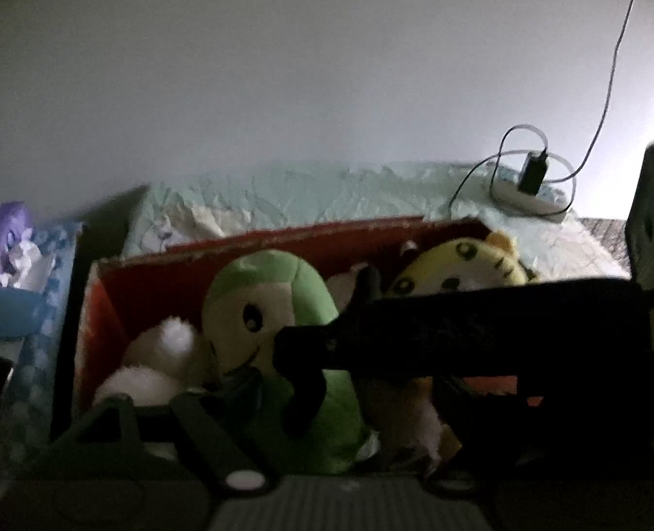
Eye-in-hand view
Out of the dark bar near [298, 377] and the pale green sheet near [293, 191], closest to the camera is the dark bar.
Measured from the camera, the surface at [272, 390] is 153 millimetres away.
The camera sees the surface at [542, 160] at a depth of 507 millimetres.
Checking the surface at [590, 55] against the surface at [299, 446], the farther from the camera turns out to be the surface at [590, 55].
